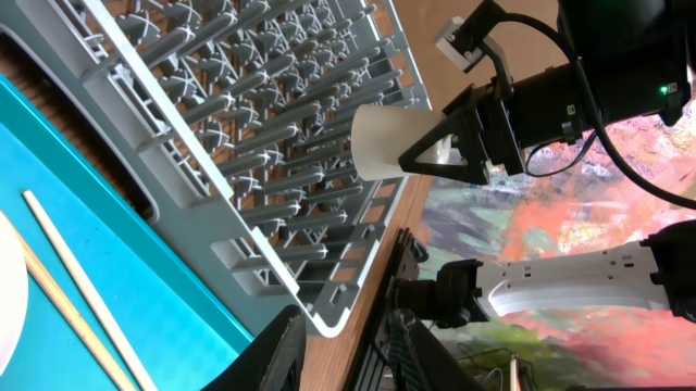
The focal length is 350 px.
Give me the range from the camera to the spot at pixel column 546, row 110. That's 10.7in.
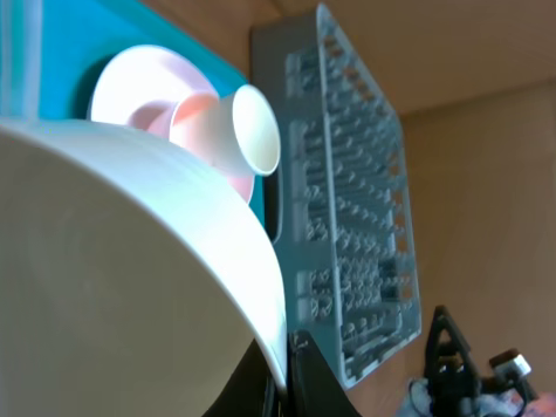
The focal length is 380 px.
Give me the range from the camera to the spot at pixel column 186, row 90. That's 15.1in.
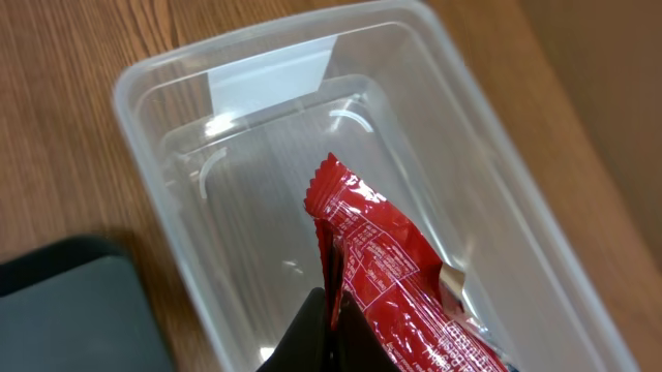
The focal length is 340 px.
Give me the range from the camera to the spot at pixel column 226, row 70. That's 7.4in.
